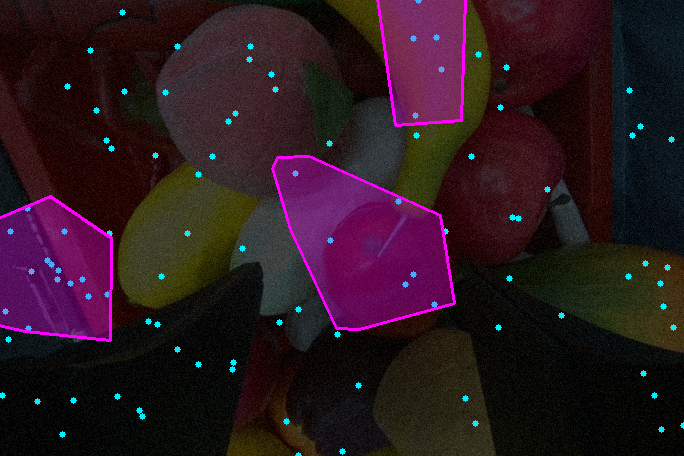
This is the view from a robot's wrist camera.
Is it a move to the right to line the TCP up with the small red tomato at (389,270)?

Yep

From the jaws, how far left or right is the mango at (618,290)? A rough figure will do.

4 inches right

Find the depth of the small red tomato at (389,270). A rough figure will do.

About 6 inches

